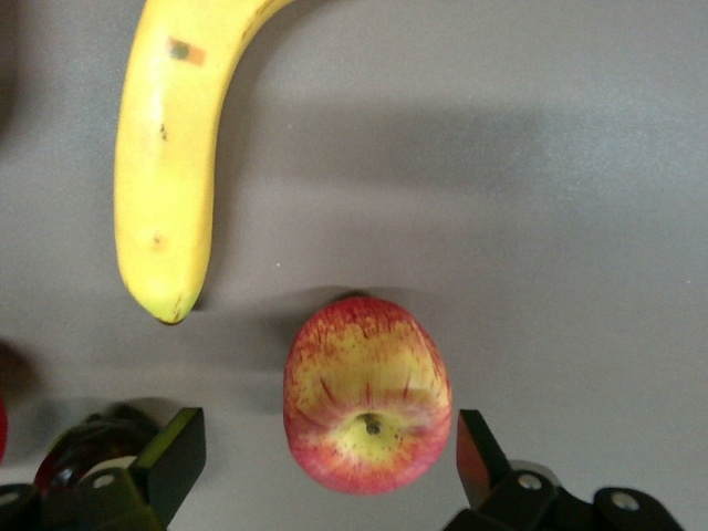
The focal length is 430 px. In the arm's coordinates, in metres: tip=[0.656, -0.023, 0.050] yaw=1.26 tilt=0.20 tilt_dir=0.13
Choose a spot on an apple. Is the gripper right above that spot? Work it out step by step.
Apple: pixel (367, 410)
Spot straight below the gripper: (330, 432)
Error right in the picture ≈ 0.013 m
Error up in the picture ≈ 0.015 m
Picture right, in the arm's axes = (cos(yaw), sin(yaw)) = (cos(1.26), sin(1.26)) = (0.306, 0.952)
Picture up, in the arm's axes = (-sin(yaw), cos(yaw)) = (-0.952, 0.306)
Move = error right * picture right + error up * picture up = 0.013 * (0.306, 0.952) + 0.015 * (-0.952, 0.306) = (-0.010, 0.017) m
Target = tip + move = (0.656, -0.023) + (-0.010, 0.017) = (0.646, -0.006) m
Distance to move = sqrt((-0.010)^2 + 0.017^2) = 0.01972 m
Lined up (within 0.02 m)? 0.01972 < 0.02, so yes
